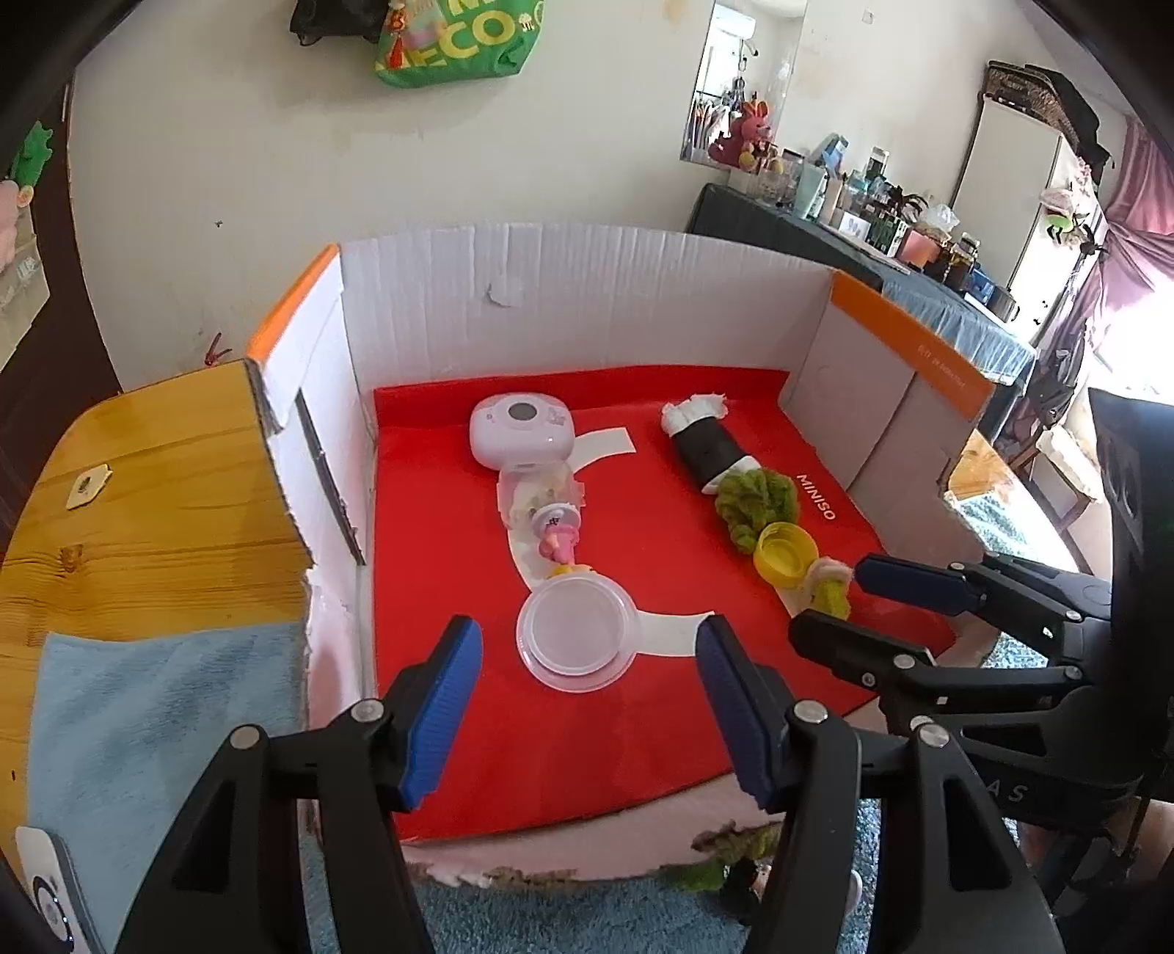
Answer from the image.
If a robot asked for the item further right, in the camera's view, chose wrongly, which did it take, the round plastic lid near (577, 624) or the yellow cap near (784, 551)?
Answer:
the round plastic lid
Which side edge, left or right, could the yellow cap near (784, 551) reach only after the longer sideways trip?
Answer:
left
With columns numbered from the right edge, is the column shift that would bring the cut-down cardboard box near (886, 402) to the centre positive or negative?
Answer:
positive
